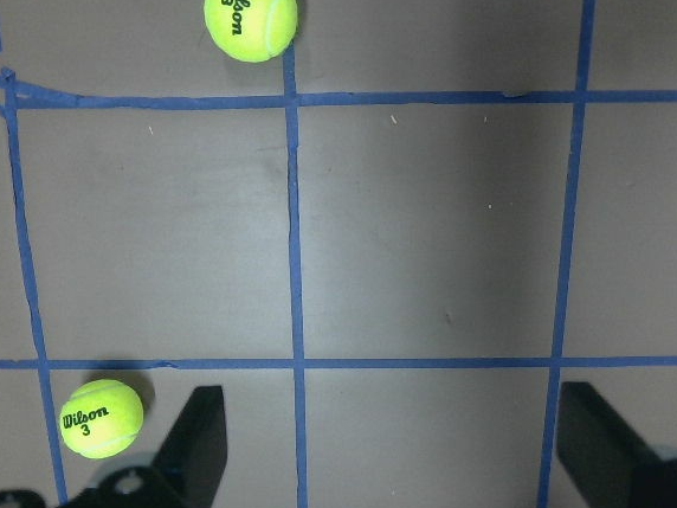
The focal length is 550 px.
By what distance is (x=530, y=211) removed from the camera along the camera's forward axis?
47.8cm

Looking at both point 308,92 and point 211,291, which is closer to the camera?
point 308,92

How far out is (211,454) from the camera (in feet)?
0.422

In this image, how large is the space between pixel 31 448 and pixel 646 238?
2.000 ft

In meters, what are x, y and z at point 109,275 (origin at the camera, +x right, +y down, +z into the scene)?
(-0.205, 0.019, 0.501)

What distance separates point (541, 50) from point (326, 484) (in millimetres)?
444

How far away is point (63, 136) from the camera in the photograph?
47.2cm

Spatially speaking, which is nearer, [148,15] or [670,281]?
[148,15]

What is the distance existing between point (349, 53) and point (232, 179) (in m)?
0.143

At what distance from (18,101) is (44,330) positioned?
0.670 feet

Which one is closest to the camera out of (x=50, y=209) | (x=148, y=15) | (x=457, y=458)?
(x=148, y=15)

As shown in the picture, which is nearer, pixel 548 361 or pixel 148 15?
pixel 148 15

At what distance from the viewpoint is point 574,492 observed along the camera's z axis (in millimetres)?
543

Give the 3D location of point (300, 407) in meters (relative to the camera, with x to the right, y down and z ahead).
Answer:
(-0.037, 0.147, 0.529)

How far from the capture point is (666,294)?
49.2 cm

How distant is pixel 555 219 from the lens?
479 millimetres

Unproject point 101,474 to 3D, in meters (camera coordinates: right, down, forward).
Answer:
(-0.235, 0.218, 0.551)

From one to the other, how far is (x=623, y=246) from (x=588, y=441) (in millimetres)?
412

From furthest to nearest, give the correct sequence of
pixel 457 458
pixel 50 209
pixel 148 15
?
pixel 457 458 → pixel 50 209 → pixel 148 15

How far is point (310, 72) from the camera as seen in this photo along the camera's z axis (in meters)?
0.455

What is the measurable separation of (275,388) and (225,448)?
38.7 cm

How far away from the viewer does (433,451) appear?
0.536 metres

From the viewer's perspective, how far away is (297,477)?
0.547 meters
